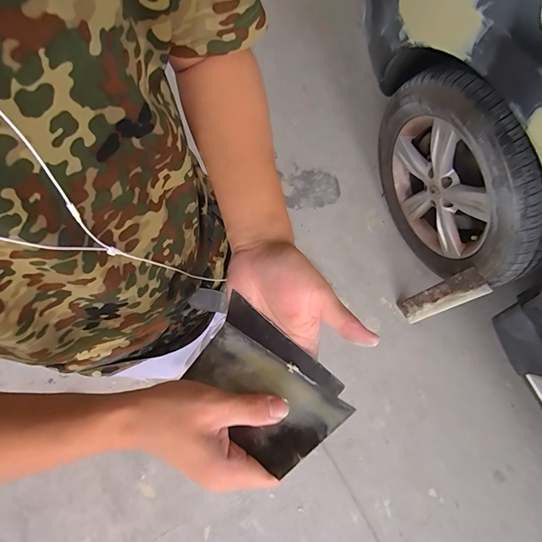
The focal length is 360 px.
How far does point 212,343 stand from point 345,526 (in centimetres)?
114.3

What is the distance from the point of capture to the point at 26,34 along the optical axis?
0.18 meters

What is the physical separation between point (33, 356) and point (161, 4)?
1.096 feet

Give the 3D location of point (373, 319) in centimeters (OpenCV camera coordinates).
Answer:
(38.3, 18.2, 133.8)

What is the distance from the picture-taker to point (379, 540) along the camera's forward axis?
1.15 m

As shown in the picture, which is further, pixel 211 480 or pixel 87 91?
pixel 211 480

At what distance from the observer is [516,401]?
1.23 metres

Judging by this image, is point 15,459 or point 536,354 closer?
point 15,459

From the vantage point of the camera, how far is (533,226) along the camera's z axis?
2.791 feet

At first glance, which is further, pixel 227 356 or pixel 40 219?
pixel 227 356

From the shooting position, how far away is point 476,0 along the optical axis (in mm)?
699

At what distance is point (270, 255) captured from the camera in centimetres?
30.6

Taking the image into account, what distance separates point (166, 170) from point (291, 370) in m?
0.21

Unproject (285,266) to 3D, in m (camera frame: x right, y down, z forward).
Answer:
(0.012, -0.004, 0.295)

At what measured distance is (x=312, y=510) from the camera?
1161 mm

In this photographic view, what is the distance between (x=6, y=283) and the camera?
25.7 cm

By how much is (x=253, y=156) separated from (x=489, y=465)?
136.1 cm

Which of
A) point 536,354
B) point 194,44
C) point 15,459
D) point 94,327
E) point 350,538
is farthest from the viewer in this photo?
point 350,538

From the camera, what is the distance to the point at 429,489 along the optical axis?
3.850 feet

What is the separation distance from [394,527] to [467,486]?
0.27 metres

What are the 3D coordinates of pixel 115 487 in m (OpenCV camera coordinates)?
(-0.525, 0.731, 1.211)

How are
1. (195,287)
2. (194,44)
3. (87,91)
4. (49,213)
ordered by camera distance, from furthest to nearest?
(195,287)
(194,44)
(49,213)
(87,91)

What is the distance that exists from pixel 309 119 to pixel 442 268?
0.87m
